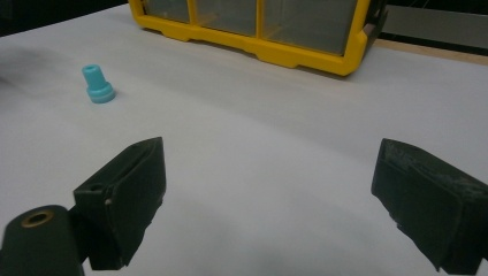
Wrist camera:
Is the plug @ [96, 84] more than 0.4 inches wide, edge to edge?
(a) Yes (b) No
a

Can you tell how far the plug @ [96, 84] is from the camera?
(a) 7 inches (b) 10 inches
b

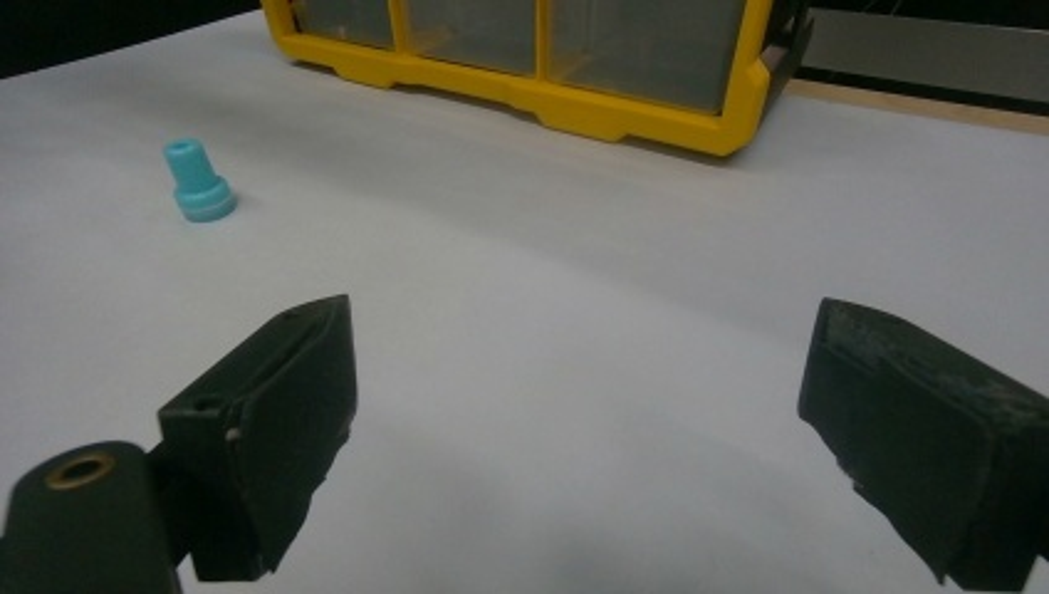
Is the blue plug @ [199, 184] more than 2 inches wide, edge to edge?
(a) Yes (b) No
b

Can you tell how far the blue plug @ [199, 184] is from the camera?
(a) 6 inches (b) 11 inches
b

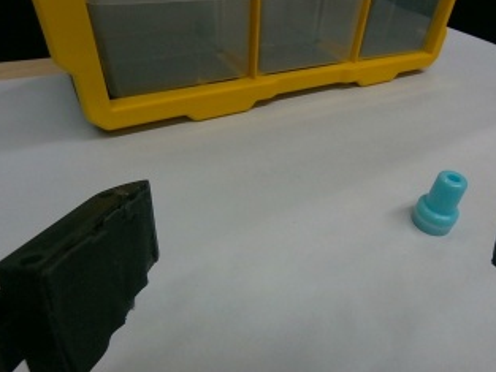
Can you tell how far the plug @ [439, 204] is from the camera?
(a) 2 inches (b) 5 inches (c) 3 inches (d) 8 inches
d

